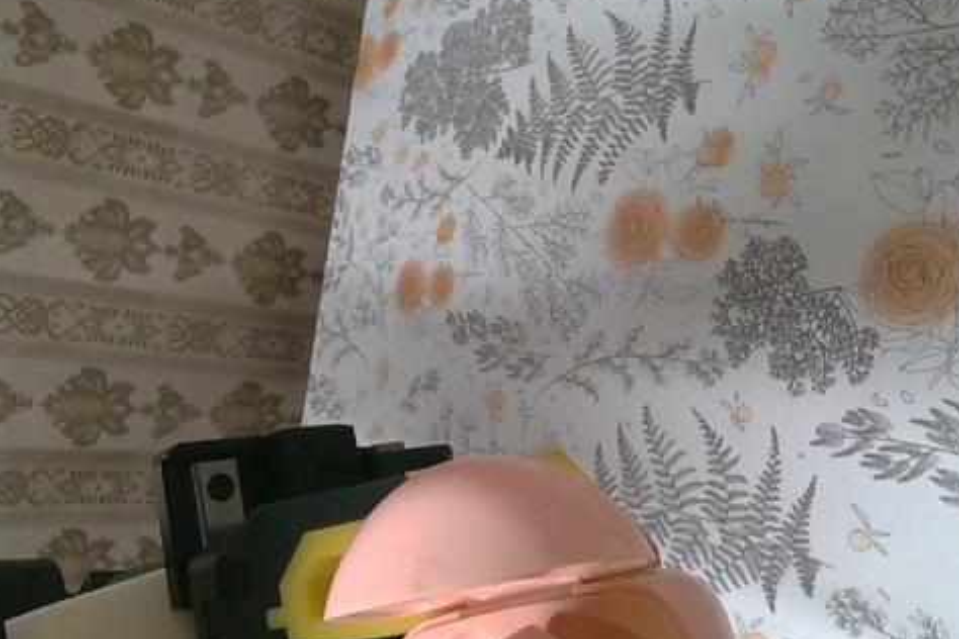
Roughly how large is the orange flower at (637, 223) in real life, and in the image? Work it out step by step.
Real size ≈ 4.1 cm
Edge pixels: (637, 189), (637, 265)
Size in the image = 265 - 189 = 76 px
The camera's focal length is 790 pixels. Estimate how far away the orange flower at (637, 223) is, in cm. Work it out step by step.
Distance = focal length * real size / size in the image = 790 * 4.1 / 76 = 42.6 cm
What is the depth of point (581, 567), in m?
0.092
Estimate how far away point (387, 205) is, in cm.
60.9
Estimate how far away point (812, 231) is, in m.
0.331
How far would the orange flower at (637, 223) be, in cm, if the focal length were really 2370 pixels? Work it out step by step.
Distance = focal length * real size / size in the image = 2370 * 4.1 / 76 = 127.9 cm
